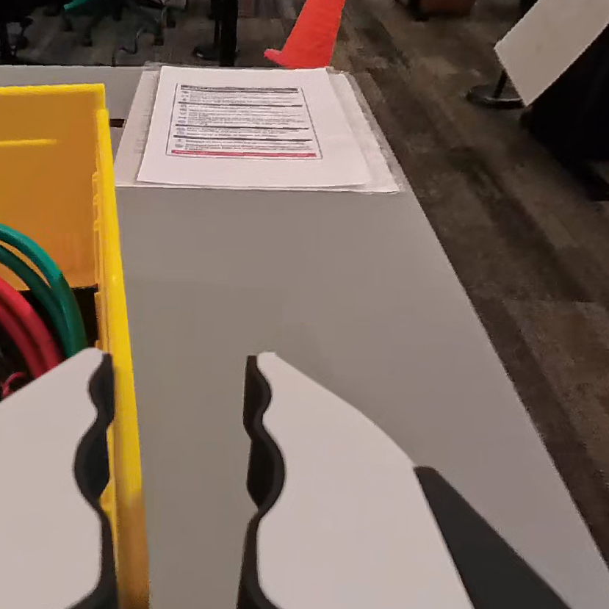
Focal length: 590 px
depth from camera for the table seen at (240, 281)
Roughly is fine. 360 mm
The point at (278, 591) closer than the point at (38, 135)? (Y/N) Y
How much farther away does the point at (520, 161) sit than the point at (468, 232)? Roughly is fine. 488 mm
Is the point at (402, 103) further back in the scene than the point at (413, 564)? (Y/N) Y
